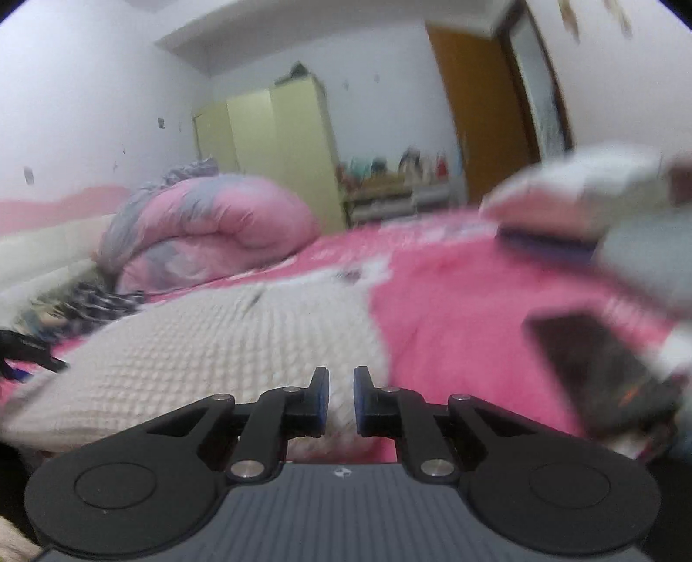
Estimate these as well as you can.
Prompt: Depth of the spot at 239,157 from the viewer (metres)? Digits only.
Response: 2.290

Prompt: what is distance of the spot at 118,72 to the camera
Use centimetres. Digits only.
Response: 142.2

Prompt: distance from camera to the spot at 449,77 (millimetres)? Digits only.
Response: 2038

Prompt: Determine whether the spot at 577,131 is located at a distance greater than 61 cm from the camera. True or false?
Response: true

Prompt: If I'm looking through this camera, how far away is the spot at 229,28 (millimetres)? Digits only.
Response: 2237

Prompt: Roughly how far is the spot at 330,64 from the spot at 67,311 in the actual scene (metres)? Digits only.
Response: 2.774

